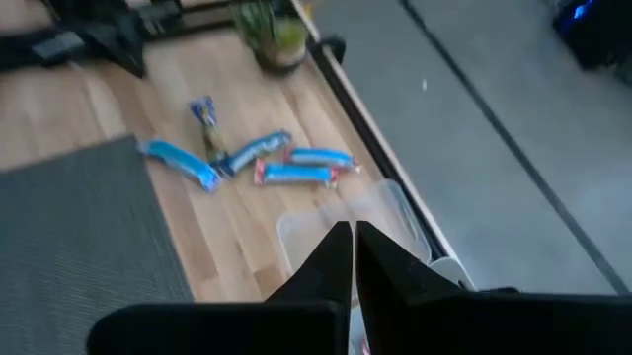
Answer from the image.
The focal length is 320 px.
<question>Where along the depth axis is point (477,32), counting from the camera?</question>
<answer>Roughly 2167 mm from the viewpoint.</answer>
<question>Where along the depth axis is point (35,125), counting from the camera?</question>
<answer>Roughly 507 mm from the viewpoint.</answer>
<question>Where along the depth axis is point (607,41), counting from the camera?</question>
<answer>Roughly 2106 mm from the viewpoint.</answer>
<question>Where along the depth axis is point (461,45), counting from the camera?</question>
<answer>Roughly 2085 mm from the viewpoint.</answer>
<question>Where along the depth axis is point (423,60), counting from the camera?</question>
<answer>Roughly 1967 mm from the viewpoint.</answer>
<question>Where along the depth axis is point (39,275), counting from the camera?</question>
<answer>Roughly 426 mm from the viewpoint.</answer>
